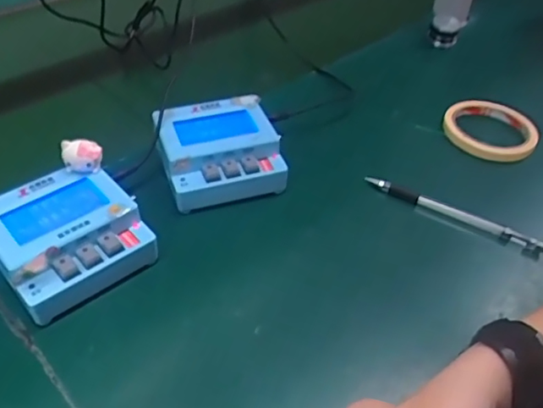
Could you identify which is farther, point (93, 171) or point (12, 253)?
point (93, 171)

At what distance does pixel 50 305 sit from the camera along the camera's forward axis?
1.250 feet

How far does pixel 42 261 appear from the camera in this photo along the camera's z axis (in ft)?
1.212

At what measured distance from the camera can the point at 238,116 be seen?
504 millimetres

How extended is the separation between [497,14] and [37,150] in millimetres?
655

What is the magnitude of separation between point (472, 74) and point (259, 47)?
33.8 centimetres

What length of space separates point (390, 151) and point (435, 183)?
3.90 inches

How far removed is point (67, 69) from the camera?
62.0 cm

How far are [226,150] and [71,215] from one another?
139mm

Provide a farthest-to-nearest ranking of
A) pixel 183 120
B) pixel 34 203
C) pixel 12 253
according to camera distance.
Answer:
pixel 183 120
pixel 34 203
pixel 12 253

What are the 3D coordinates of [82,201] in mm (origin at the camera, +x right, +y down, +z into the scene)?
(-145, -2, 417)

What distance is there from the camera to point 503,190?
28.05 inches

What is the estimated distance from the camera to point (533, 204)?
725 millimetres

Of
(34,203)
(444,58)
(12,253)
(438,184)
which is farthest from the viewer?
(444,58)

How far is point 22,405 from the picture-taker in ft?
1.145

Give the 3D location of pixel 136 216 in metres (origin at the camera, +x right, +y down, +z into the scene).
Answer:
(-0.104, 0.009, 0.420)

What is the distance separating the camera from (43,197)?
16.45 inches

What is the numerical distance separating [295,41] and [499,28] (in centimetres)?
44.9

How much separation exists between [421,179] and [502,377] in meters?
0.419

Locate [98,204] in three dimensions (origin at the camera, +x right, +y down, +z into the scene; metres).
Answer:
(-0.132, 0.000, 0.414)

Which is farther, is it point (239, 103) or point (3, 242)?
point (239, 103)

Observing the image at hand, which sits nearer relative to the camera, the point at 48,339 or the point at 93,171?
the point at 48,339

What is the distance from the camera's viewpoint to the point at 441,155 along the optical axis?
66.2 centimetres
